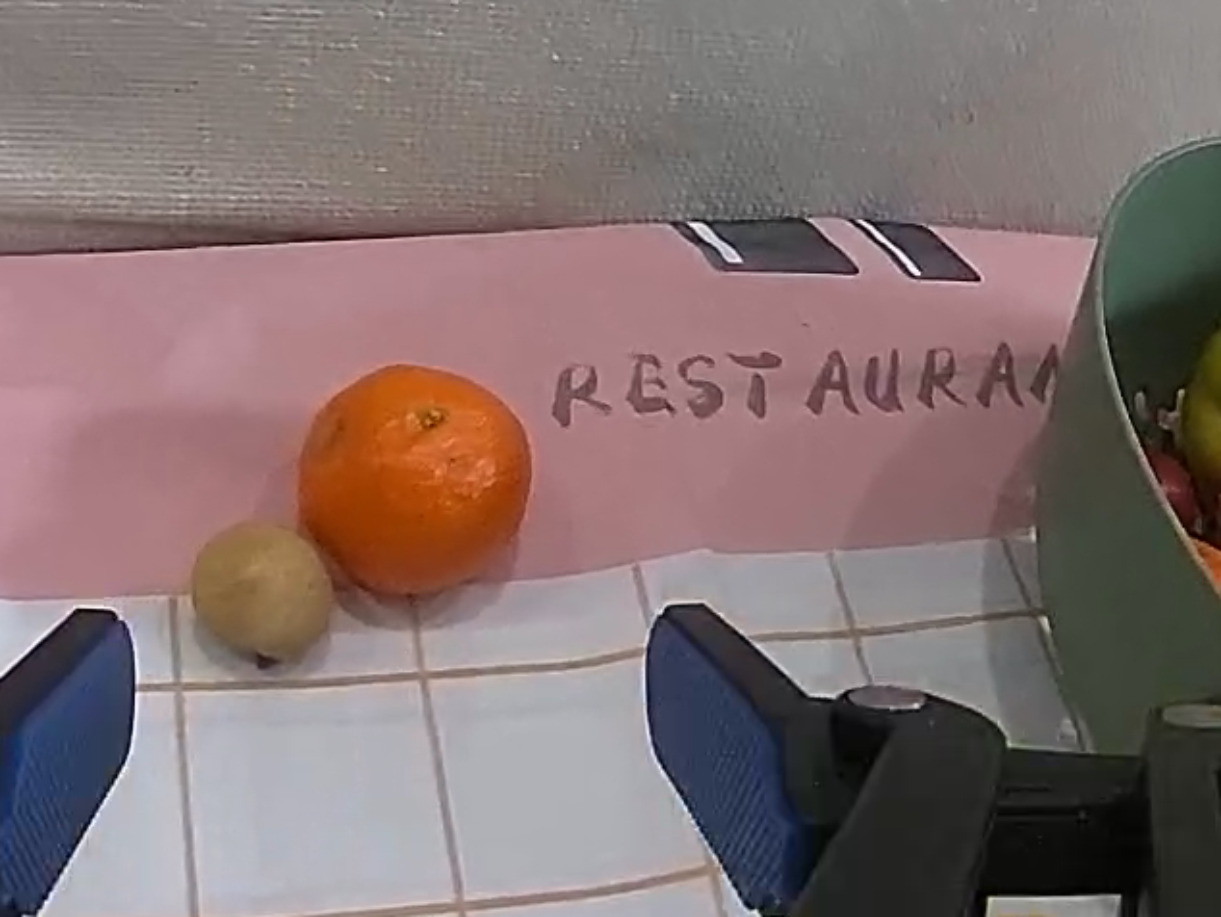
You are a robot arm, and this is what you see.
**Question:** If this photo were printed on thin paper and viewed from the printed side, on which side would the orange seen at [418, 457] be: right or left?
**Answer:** left

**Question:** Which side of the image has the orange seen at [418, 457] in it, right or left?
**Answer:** left

